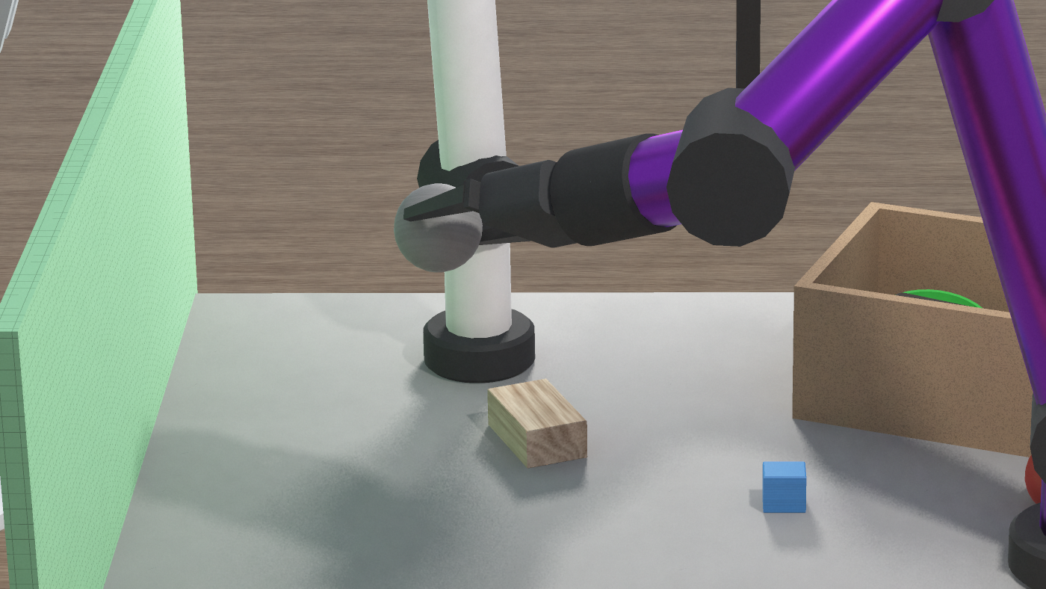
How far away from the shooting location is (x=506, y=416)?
9.371 ft

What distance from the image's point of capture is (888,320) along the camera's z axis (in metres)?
2.835

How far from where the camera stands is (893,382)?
9.366 ft

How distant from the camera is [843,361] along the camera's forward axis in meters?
2.866

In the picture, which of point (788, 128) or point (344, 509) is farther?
point (344, 509)

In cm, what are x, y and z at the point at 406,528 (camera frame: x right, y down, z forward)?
(-9.1, 18.4, 273.3)

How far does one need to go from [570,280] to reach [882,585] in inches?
112.32

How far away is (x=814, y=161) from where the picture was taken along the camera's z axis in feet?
19.438

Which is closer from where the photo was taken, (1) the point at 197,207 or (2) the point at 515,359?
(2) the point at 515,359

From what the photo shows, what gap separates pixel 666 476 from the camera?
2.810 metres

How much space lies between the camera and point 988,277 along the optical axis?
299.5 centimetres

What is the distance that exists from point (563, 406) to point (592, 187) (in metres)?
0.425

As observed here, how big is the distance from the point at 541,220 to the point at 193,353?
0.624 m

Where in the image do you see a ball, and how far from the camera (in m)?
(437, 234), 2.589 m

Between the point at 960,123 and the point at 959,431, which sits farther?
the point at 959,431

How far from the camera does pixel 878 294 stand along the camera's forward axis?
2840 millimetres

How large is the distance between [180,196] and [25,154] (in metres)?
3.007

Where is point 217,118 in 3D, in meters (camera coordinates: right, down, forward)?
(-0.543, -0.312, 6.174)
